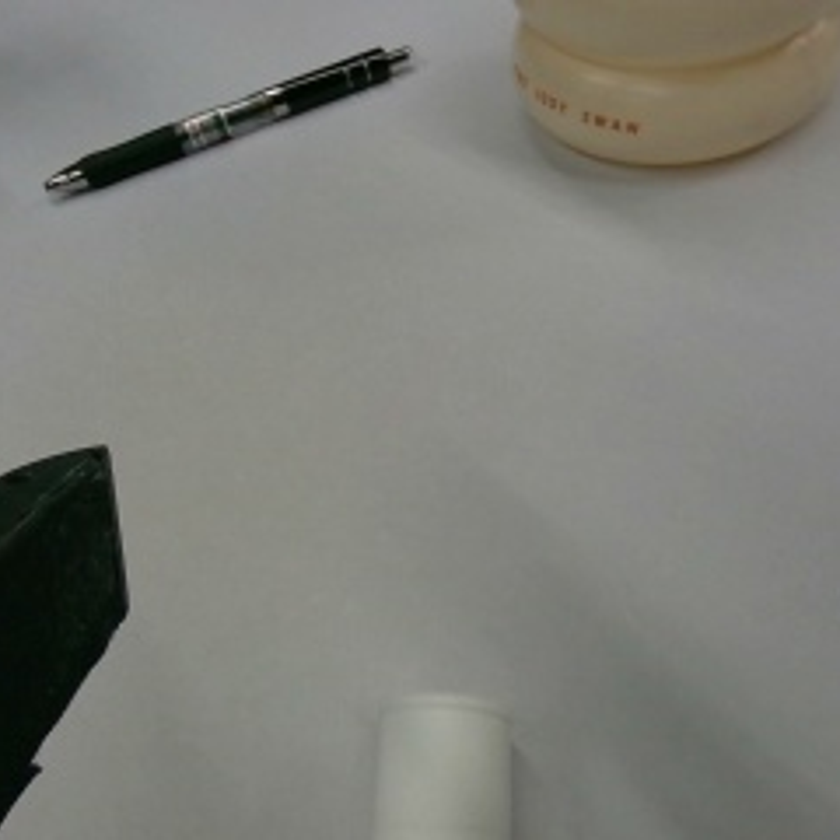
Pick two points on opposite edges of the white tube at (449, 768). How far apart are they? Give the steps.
Real span ~ 2.4 cm
Edges: (379, 768), (509, 768)
Apparent span = 509 - 379 = 130 px
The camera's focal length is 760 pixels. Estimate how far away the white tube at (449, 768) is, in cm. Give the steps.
Distance = focal length * real span / apparent span = 760 * 2.4 / 130 = 14.0 cm
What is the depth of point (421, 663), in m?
0.160
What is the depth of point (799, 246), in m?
0.210
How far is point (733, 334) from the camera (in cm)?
19.7
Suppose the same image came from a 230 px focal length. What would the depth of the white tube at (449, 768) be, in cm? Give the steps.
Distance = focal length * real span / apparent span = 230 * 2.4 / 130 = 4.2 cm
